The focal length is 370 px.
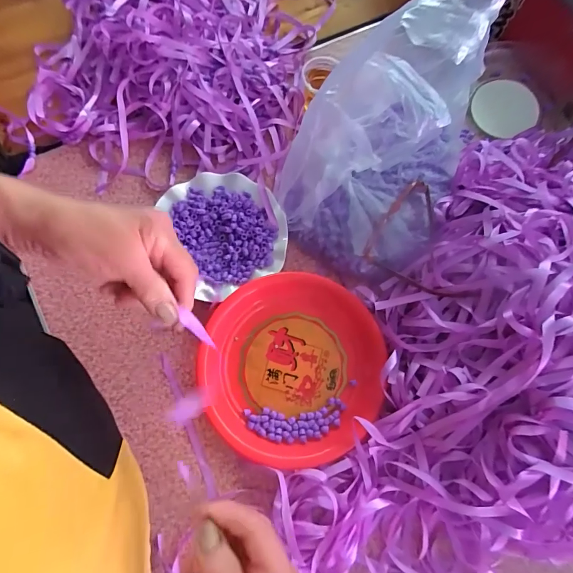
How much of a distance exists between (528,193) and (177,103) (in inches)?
19.71

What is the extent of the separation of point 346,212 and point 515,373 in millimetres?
270

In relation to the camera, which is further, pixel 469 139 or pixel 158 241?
pixel 469 139

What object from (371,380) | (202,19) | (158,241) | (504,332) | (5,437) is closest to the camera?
(5,437)

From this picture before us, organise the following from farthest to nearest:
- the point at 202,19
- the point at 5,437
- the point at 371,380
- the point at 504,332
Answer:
the point at 202,19 → the point at 371,380 → the point at 504,332 → the point at 5,437

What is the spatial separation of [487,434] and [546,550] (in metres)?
0.146

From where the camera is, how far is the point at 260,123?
563 mm

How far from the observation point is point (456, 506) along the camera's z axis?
38.8 centimetres

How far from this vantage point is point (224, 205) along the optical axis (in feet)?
1.662

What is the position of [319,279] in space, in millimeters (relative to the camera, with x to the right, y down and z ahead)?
(43, -9, 480)

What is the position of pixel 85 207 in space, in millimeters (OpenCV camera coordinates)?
(-143, -56, 259)

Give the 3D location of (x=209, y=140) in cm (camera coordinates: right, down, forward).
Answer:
(-11.5, -21.6, 54.3)

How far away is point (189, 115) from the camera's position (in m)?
0.535

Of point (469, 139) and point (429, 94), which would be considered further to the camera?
point (469, 139)

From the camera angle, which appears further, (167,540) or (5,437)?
(167,540)

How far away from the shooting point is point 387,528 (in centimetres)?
42.2

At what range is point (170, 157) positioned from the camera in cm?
54.7

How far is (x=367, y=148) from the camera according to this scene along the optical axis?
440mm

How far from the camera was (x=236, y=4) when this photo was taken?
612mm

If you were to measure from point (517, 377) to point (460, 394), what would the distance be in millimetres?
57

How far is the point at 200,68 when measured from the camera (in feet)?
1.794

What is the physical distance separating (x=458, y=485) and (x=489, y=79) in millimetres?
598

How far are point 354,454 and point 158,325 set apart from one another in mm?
294
